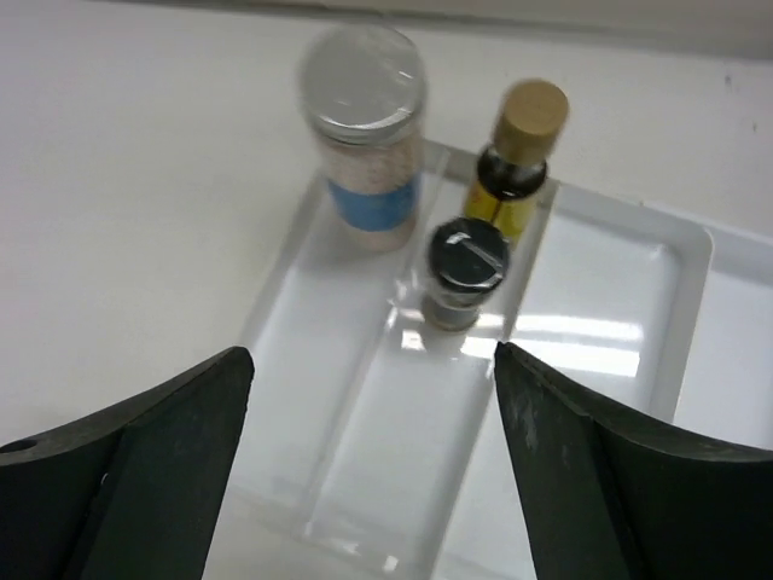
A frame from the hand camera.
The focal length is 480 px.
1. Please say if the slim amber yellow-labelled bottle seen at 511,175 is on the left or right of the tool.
right
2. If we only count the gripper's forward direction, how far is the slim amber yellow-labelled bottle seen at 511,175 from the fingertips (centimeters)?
11.4cm
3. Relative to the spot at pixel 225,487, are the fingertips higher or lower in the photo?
higher
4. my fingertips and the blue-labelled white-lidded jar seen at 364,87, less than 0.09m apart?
no
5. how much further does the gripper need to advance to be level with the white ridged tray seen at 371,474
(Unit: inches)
1.0in
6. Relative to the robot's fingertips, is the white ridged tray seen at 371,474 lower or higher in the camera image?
lower
